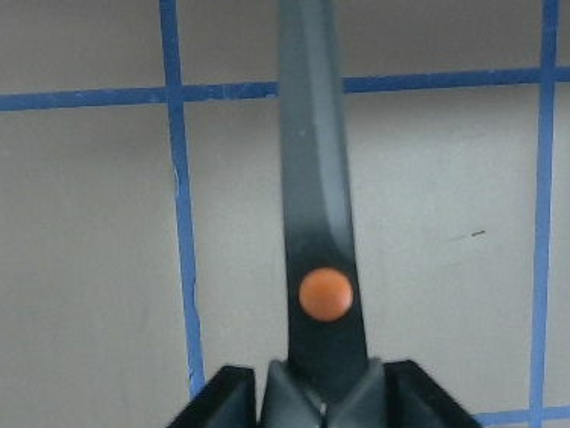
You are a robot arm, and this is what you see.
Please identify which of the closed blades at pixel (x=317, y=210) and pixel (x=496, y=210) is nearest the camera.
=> closed blades at pixel (x=317, y=210)
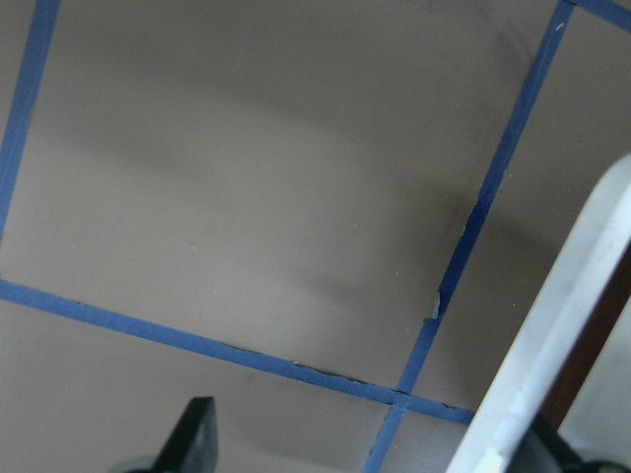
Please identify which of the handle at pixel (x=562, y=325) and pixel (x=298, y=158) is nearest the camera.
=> handle at pixel (x=562, y=325)
